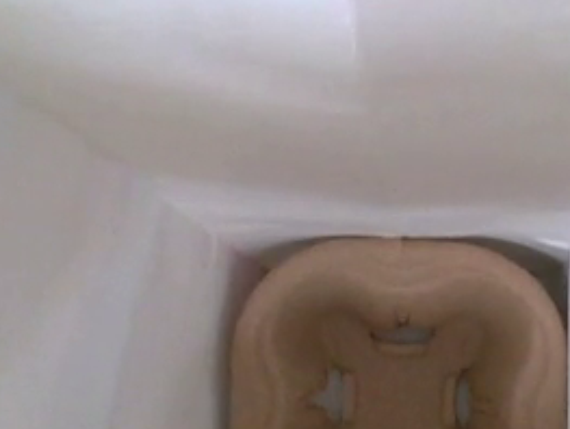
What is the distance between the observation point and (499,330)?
26.4 centimetres

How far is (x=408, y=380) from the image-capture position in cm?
29.3

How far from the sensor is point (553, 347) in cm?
25.0

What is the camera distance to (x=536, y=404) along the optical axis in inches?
9.87

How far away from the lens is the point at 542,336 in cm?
25.1

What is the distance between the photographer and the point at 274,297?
0.257 meters

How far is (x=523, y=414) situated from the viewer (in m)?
0.252
